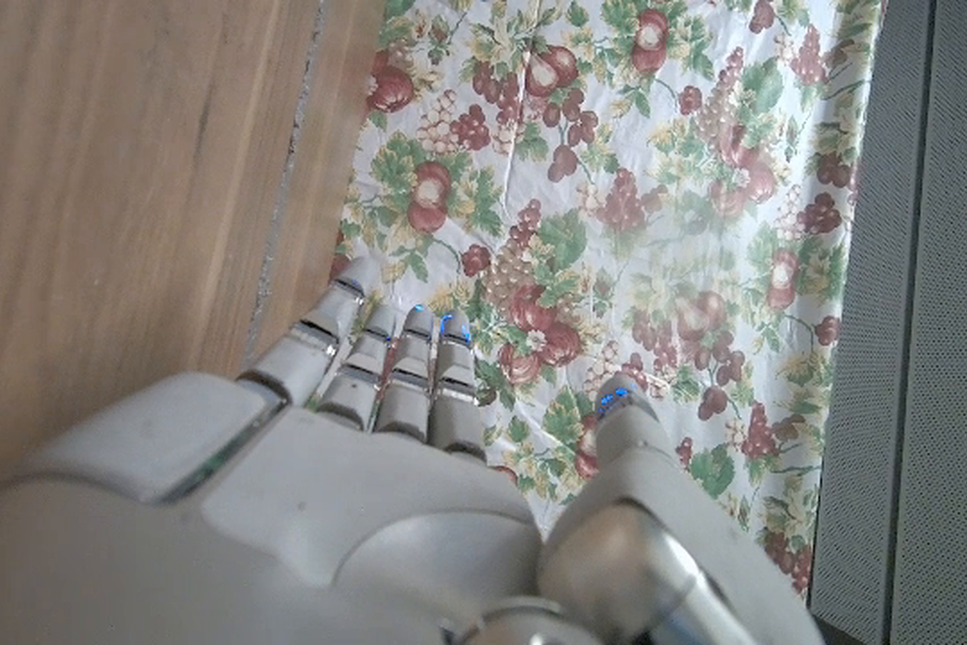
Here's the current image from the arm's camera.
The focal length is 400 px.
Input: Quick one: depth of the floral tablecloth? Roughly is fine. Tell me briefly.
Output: 25 in, roughly.
